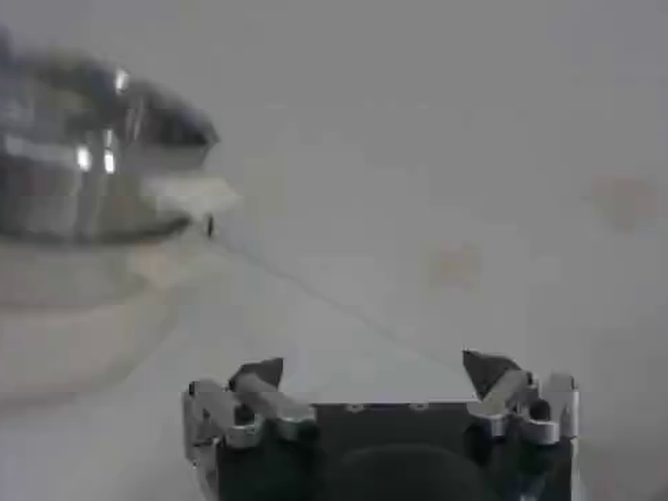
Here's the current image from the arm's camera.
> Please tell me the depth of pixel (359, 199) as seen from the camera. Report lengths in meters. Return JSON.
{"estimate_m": 0.640}
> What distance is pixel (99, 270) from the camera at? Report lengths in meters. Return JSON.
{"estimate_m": 0.323}
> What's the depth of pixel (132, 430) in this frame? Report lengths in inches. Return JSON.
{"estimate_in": 14.1}
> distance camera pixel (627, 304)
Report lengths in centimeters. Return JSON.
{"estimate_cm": 56.0}
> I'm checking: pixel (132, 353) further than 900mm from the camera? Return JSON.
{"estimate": false}
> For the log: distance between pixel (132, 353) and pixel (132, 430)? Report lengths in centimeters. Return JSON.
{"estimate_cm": 8.2}
